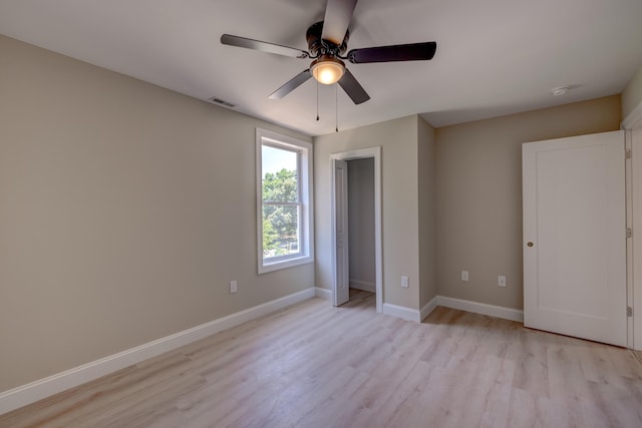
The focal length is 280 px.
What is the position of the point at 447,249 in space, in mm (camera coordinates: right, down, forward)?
(1717, 475, 3730)

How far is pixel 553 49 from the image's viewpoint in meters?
1.95

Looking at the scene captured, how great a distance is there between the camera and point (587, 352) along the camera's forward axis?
8.22 feet

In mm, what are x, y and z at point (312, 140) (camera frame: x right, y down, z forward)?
(-130, -1116, 4203)

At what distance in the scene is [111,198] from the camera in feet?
7.41

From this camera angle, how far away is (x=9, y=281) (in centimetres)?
183

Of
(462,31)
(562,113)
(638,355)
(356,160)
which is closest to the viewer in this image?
(462,31)

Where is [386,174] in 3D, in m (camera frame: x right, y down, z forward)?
(0.83, -0.49, 3.46)

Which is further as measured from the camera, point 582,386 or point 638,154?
point 638,154

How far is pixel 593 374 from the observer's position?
2168mm

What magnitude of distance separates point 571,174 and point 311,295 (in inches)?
134

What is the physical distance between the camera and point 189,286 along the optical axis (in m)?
2.76

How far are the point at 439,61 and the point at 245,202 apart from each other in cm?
238

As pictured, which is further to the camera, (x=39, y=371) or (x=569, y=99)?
(x=569, y=99)

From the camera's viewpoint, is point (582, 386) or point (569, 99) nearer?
point (582, 386)

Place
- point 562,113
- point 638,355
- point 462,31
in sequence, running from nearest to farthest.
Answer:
point 462,31, point 638,355, point 562,113

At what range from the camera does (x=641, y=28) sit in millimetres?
1720

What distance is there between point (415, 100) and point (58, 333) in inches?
142

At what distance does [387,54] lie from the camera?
157 centimetres

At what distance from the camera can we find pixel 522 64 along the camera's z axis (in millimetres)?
2148

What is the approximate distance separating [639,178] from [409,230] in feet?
6.74

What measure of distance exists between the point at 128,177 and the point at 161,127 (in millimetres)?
554

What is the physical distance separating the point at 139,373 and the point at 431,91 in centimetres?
355
